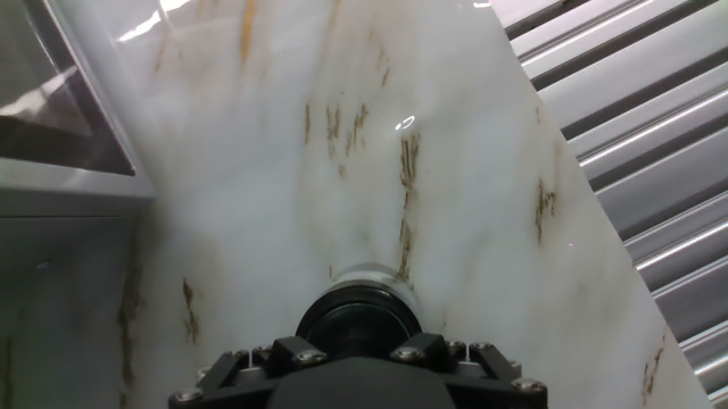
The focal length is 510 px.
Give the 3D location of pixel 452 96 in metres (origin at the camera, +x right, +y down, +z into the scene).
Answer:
(0.059, -0.072, 0.357)

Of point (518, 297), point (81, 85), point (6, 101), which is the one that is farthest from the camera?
point (518, 297)

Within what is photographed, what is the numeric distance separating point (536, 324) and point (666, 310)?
8.8cm

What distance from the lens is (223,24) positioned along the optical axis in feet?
1.200

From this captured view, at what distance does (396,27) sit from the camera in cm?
35.9

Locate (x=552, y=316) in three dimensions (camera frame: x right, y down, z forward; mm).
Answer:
(126, 80, 351)

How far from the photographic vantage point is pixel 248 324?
1.188ft

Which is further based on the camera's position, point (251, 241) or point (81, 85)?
point (251, 241)

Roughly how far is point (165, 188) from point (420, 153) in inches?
7.18

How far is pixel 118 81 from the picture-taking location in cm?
36.9

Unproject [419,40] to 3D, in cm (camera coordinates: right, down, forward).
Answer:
(3.6, -11.1, 35.9)

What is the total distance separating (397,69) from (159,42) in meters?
0.171

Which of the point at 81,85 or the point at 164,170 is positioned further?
the point at 164,170

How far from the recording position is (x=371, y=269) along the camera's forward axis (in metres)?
0.348

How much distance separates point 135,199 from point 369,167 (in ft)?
0.494

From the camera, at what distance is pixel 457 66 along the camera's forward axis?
0.357 m

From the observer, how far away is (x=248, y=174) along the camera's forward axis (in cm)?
36.3

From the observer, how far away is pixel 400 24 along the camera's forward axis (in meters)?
0.359

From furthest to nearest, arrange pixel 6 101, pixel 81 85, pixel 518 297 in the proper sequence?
1. pixel 518 297
2. pixel 81 85
3. pixel 6 101

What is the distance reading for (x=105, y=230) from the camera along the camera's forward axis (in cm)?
36.4

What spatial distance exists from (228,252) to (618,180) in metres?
0.275

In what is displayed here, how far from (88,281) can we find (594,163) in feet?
1.198
